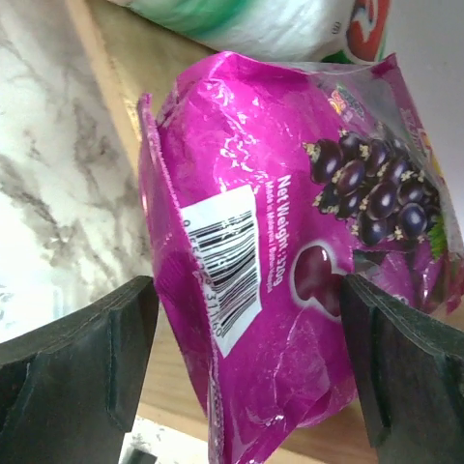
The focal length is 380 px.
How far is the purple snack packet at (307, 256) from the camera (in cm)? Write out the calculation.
True size ≈ 12.4 cm
Opposite edges: (246, 57), (351, 400)
Size in pixels = √((351 - 246)² + (400 - 57)²) = 359 px
Depth = focal length · true size / size in pixels = 380 · 12.4 / 359 = 13.1 cm
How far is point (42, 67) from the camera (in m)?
0.339
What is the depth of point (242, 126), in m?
0.109
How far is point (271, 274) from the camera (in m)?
0.122
